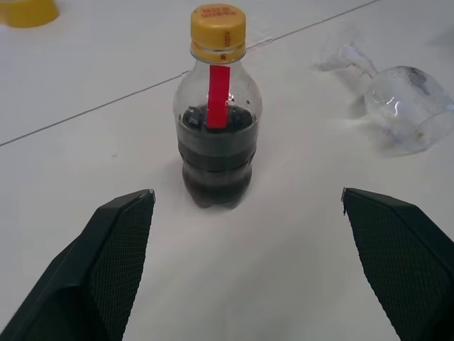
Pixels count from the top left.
To pick up the red tag at (218, 94), how wide is it across? I need it in inches.
Answer:
0.5
Looking at this photo, what's the depth of the drink at (215, 155)? I need it in inches.
Answer:
7.5
What is the true 3D distance from the red tag at (218, 94) to the drink at (215, 155)? I need it in inches.
Answer:
1.8
